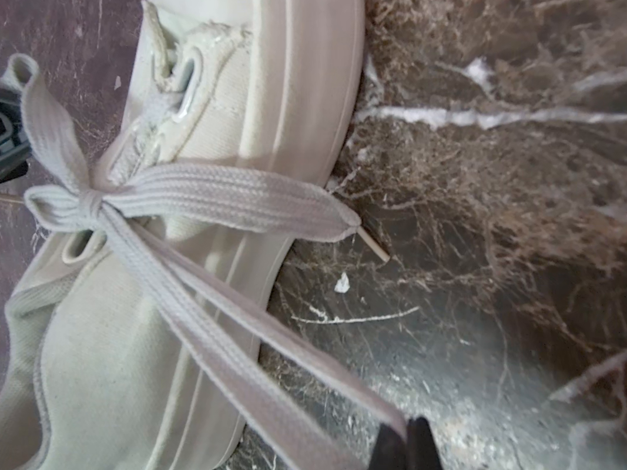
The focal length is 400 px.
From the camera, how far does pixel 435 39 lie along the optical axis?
0.128 meters

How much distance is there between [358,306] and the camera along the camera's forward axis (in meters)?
0.156

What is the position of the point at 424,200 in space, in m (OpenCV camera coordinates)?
(0.039, -0.011, 0.133)

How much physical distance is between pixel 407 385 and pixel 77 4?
1.224ft

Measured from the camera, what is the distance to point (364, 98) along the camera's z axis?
151 millimetres

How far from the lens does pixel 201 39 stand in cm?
14.5

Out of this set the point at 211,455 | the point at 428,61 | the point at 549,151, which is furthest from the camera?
the point at 211,455

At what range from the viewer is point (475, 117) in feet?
0.387

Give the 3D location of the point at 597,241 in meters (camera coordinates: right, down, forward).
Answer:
(0.077, 0.002, 0.094)

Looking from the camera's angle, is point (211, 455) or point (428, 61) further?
point (211, 455)

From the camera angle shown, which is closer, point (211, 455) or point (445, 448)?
point (445, 448)

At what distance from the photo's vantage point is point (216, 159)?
14.1cm

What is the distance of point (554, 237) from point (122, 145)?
16.2 cm

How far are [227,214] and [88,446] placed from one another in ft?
0.303

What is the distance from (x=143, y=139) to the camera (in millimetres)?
164

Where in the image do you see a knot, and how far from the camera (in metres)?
(87,203), 0.162 metres

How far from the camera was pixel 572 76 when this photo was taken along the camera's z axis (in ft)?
0.316

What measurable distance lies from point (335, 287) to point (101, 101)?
0.822ft
